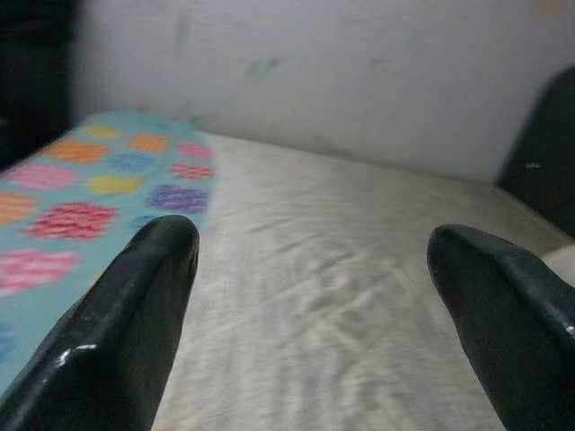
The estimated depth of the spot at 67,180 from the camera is 0.905 m.
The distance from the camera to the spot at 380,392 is 0.555 m.
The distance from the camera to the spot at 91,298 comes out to 0.063 m.
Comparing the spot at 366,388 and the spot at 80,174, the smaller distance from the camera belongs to the spot at 366,388.
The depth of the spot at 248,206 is 0.995 m.
